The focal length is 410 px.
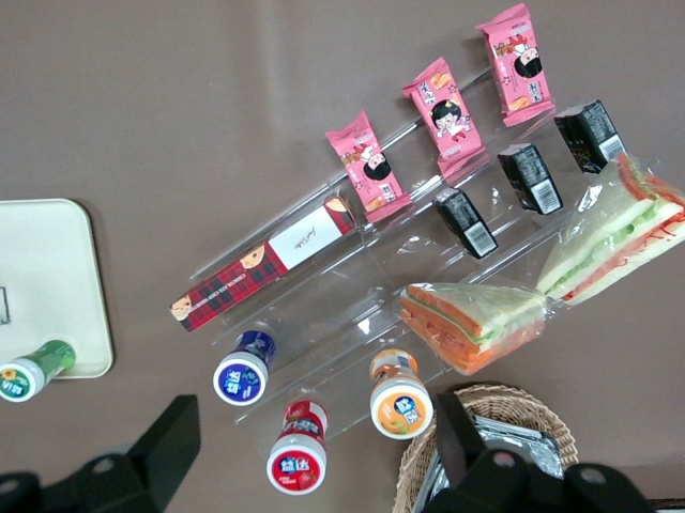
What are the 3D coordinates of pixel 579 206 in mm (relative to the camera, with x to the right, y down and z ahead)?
(217, -47, 383)

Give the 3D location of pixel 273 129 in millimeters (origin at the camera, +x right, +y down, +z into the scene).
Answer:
(-97, -168, 543)

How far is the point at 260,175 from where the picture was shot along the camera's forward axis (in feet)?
1.823

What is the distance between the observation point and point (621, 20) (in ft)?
1.666

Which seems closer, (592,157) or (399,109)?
(592,157)

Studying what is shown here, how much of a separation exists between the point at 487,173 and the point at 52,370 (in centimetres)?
65.4

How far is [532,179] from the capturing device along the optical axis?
16.10 inches

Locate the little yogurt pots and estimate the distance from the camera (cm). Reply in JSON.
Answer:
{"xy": [321, 413], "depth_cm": 45.4}

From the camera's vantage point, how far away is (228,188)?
0.560 m

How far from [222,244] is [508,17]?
0.451 meters

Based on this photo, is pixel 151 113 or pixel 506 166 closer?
pixel 506 166

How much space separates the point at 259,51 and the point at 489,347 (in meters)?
0.448

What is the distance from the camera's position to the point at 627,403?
0.616 m

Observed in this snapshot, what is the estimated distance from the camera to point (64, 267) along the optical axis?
0.585 meters

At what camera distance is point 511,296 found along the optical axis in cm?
39.8

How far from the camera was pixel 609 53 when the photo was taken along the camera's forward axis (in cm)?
51.6

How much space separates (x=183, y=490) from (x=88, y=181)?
0.502 meters

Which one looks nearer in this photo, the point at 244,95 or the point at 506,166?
the point at 506,166
